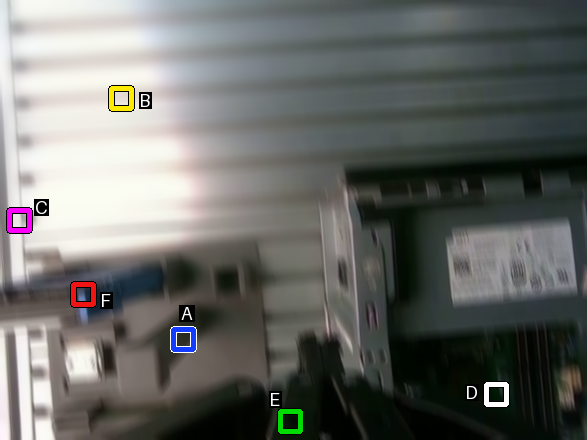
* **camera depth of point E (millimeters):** 90
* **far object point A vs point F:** point A
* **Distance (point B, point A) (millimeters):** 255
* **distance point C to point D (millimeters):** 515
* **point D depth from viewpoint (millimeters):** 356
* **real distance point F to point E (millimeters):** 168
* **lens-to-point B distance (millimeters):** 375
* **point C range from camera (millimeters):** 371
